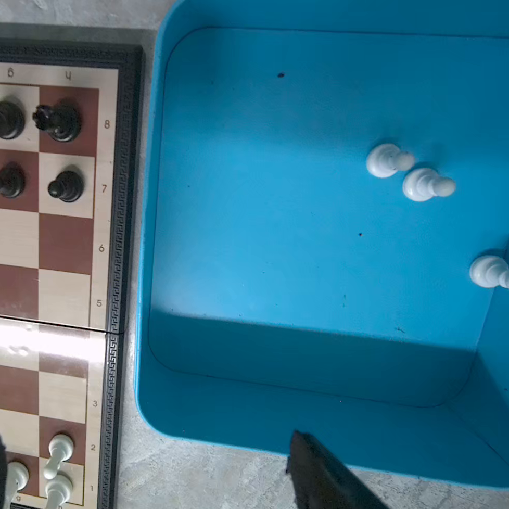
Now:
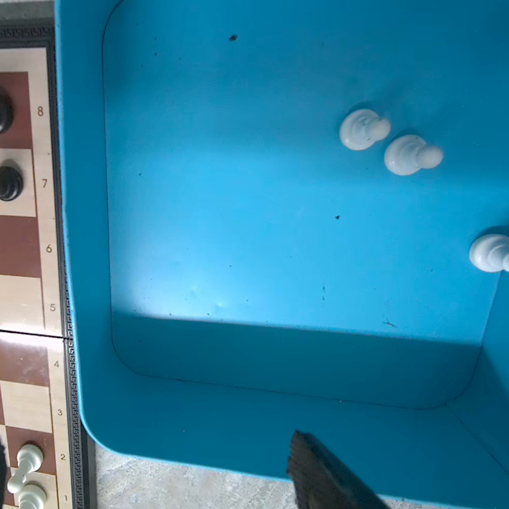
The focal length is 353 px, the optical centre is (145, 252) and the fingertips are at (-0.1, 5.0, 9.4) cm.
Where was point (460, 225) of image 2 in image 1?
[462, 247]
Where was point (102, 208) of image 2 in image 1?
[154, 214]
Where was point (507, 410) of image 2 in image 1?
[499, 406]
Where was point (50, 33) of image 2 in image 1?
[125, 57]
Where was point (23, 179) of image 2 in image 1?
[84, 183]
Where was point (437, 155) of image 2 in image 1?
[451, 187]
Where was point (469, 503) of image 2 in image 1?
[469, 480]
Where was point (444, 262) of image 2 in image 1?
[447, 277]
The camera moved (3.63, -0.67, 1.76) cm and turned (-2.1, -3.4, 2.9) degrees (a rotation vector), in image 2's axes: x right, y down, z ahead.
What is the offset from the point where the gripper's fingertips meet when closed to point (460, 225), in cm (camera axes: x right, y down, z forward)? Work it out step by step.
Match in image 1: (462, 247)
Lens distortion: small
Corrected for the turn = (462, 247) rotated by (2.1, 3.4, -2.9) degrees = (502, 216)
Parallax in x = 502 - 460 = 42 px
Pixels from centre = 502 - 145 = 357 px
Depth = (focal length × move right - pixels from centre × move ahead) / parallax = (353 × 3.63 - 357 × 1.76) / 42 = (1281.39 - 628.32) / 42 = 653.07 / 42 = 15.5 cm
Right of the camera = (x - centre x) × depth / focal length = (460 - 145) × 15.5 / 353 = 13.8 cm
Down from the camera = (y - centre y) × depth / focal length = (225 - 252) × 15.5 / 353 = -1.2 cm
From the fingertips = (right, down, depth) - fingertips = (13.8, -1.2, 15.5) - (-0.1, 5.0, 9.4) = (13.9, -6.2, 6.1) cm
Is that point where the fingertips would close? no
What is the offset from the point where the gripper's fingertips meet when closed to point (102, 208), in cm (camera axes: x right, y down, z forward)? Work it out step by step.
Match in image 1: (154, 214)
Lens distortion: small
Corrected for the turn = (154, 214) rotated by (2.1, 3.4, -2.9) degrees = (173, 200)
Parallax in x = 173 - 102 = 71 px
Pixels from centre = 173 - 145 = 28 px
Depth = (focal length × move right - pixels from centre × move ahead) / parallax = (353 × 3.63 - 28 × 1.76) / 71 = (1281.39 - 49.28) / 71 = 1232.11 / 71 = 17.4 cm
Right of the camera ≈ -2.1 cm
Down from the camera ≈ -2.0 cm
From the fingertips = (right, down, depth) - fingertips = (-2.1, -2.0, 17.4) - (-0.1, 5.0, 9.4) = (-2.0, -7.0, 8.0) cm
Is that point where the fingertips would close? no
